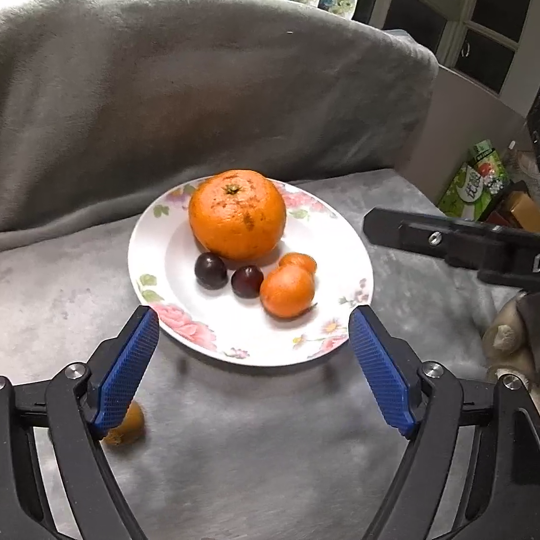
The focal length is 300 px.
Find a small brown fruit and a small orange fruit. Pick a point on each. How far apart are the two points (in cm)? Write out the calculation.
Small brown fruit: at (130, 428), depth ~ 12.2 cm
Small orange fruit: at (236, 210), depth ~ 20.1 cm
Offset across the image ~ 12.7 cm
Depth offset = 20.1 - 12.2 = 7.9 cm
Straight-line distance = sqrt(offset across the image**2 + depth offset**2) = sqrt(12.7**2 + 7.9**2) = 15.0 cm
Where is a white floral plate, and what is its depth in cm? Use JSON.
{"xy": [225, 326], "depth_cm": 18.4}
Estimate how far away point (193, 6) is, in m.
0.169
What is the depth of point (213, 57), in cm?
20.2
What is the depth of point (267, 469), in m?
0.130
